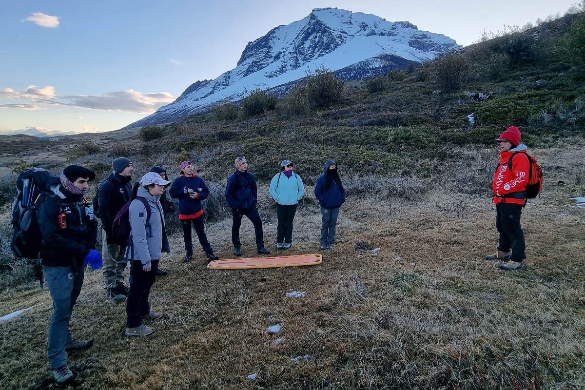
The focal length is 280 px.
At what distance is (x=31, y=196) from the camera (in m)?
2.35

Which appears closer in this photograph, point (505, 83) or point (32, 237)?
point (32, 237)

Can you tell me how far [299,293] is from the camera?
12.1ft

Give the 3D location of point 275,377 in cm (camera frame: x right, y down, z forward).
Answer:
(-13, 141, 219)

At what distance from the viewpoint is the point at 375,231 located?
605cm

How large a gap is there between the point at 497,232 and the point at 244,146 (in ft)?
42.3

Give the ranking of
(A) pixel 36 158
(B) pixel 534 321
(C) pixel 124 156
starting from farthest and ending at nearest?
1. (A) pixel 36 158
2. (C) pixel 124 156
3. (B) pixel 534 321

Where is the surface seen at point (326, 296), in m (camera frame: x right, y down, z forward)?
(0.42, 1.23, 3.44)

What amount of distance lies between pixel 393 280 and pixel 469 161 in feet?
29.8

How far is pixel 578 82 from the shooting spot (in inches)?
643

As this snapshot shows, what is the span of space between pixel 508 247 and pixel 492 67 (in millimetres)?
24641

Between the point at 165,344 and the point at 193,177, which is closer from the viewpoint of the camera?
the point at 165,344

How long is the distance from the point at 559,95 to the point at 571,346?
766 inches

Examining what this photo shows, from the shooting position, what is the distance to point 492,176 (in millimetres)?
8867

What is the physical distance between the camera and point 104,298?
398 centimetres

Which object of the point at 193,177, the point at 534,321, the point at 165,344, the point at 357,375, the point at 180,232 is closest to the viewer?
the point at 357,375

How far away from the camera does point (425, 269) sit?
4031mm

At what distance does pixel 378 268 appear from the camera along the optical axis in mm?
4234

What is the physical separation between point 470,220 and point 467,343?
474cm

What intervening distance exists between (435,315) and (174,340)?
8.56 ft

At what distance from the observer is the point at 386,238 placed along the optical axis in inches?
220

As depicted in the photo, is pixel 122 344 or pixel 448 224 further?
pixel 448 224

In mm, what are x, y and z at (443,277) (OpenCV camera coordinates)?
(1942, 1063, 3641)
